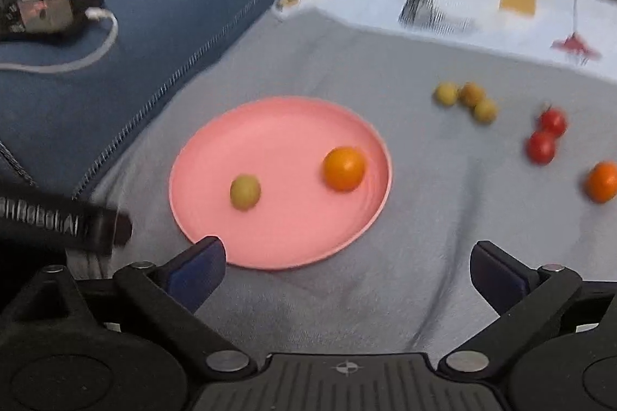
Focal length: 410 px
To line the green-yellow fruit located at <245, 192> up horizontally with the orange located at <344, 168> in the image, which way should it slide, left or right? right
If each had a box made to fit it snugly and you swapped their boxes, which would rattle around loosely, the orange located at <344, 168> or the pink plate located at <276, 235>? the orange
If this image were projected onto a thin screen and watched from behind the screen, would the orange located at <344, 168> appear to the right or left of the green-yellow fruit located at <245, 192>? left
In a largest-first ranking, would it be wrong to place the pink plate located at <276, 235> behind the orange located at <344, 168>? yes
